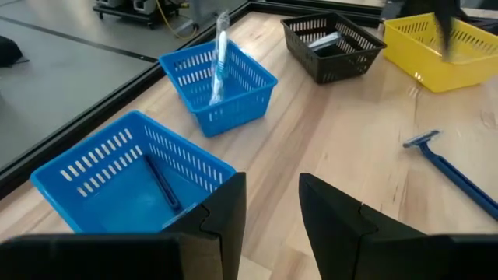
> How far in front of the end effector tip, along its axis, is the toothbrush @ <220, 57>? Round it. Tell me briefly.
About 29 cm, forward only.
> Should you shift left or right to be lined up with the toothbrush @ <220, 57>? Answer in a sentence.
Pretty sure it's left.
